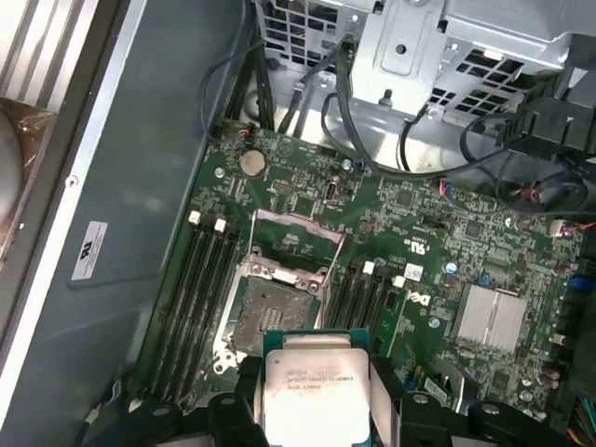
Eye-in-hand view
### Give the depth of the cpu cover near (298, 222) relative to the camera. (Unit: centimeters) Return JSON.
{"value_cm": 29.0}

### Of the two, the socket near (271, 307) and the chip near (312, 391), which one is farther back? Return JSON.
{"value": "socket"}

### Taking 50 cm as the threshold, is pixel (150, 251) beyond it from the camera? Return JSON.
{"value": false}

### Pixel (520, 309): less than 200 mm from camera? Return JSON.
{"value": false}

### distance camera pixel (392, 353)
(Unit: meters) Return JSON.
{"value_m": 0.284}

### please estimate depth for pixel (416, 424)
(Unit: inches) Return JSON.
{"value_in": 3.8}

